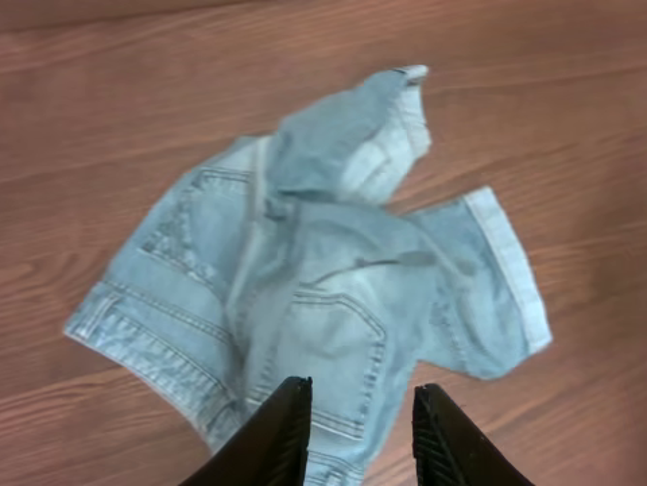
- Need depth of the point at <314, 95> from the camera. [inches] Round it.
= 20
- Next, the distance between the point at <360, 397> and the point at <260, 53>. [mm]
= 402
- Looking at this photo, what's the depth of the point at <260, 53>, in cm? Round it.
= 52
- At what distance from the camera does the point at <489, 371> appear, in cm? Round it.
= 47
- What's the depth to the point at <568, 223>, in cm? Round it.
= 51
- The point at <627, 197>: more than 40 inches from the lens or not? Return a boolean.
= False
